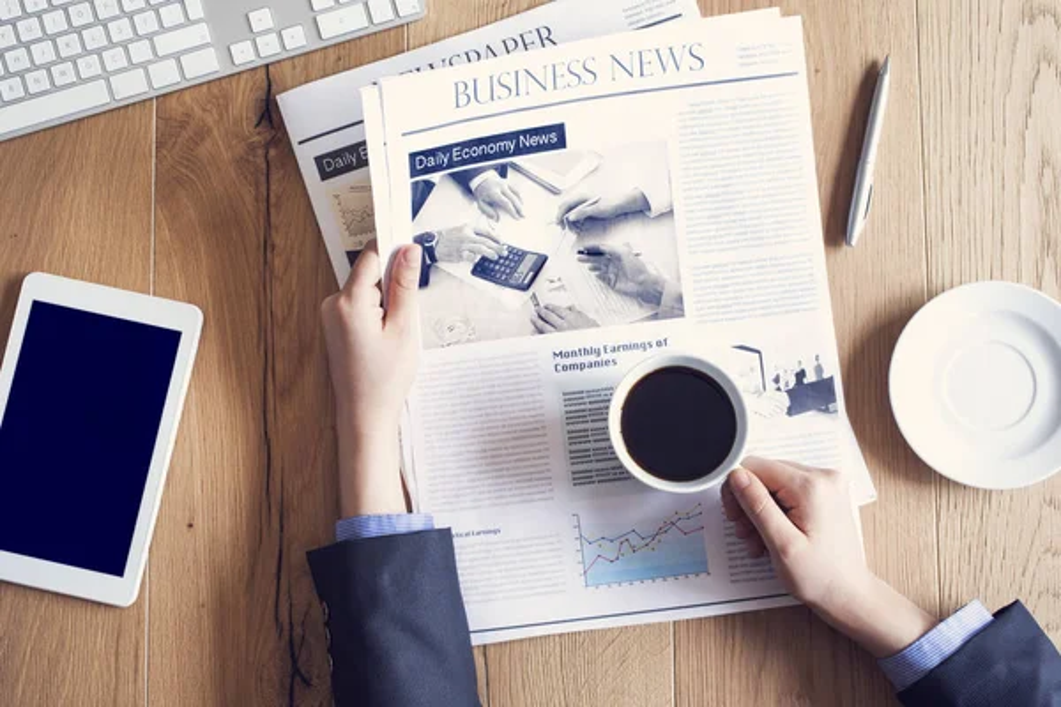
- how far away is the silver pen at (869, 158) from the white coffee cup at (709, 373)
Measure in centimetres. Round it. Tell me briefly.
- Roughly 20 centimetres in a straight line.
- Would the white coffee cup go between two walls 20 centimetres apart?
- Yes.
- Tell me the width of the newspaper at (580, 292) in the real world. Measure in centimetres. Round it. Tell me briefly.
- 31 centimetres wide.
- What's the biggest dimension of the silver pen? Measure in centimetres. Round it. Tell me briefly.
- 13 centimetres or so.
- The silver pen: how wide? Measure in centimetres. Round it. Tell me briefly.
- Somewhere near 1 centimetre.
